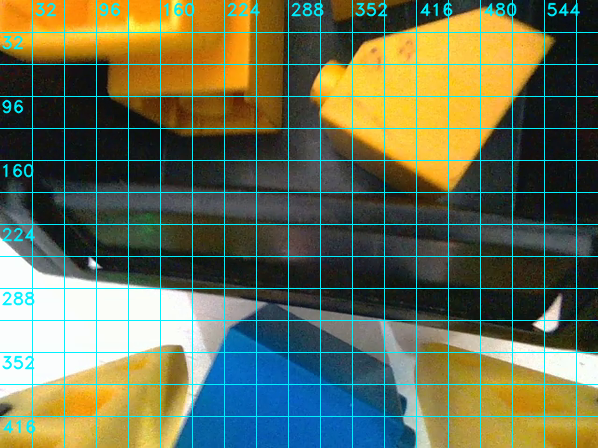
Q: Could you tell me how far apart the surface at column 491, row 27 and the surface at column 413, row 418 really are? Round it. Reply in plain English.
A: The 3D distance between the surface at column 491, row 27 and the surface at column 413, row 418 comes to 9 centimetres.
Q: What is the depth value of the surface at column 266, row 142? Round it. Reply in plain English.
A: In this image, the depth of the surface at column 266, row 142 is roughly 11 centimetres.
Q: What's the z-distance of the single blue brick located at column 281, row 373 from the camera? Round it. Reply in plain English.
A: The single blue brick located at column 281, row 373 lies at roughly 7 centimetres from the camera.
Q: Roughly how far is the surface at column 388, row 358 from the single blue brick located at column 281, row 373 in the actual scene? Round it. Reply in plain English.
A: Measured point to point, the surface at column 388, row 358 and the single blue brick located at column 281, row 373 are 4 centimetres apart.
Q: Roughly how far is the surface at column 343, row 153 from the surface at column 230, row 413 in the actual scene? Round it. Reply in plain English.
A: The distance from the surface at column 343, row 153 to the surface at column 230, row 413 is 7 centimetres.
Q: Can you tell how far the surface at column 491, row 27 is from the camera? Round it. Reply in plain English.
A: The depth of the surface at column 491, row 27 is 7 centimetres.
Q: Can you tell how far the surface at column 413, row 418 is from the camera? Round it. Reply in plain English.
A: The distance from the camera to the surface at column 413, row 418 is 10 centimetres.
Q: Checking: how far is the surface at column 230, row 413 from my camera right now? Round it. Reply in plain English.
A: The surface at column 230, row 413 appears at a camera distance of 8 centimetres.
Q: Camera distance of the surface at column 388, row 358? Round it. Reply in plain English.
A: Relative to the camera, the surface at column 388, row 358 sits at a depth of 10 centimetres.
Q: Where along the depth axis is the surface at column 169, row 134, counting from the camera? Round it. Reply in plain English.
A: From the viewpoint of this photo, the surface at column 169, row 134 is 11 centimetres away.
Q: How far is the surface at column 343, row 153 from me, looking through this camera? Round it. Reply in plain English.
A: The surface at column 343, row 153 lies at roughly 10 centimetres from the camera.
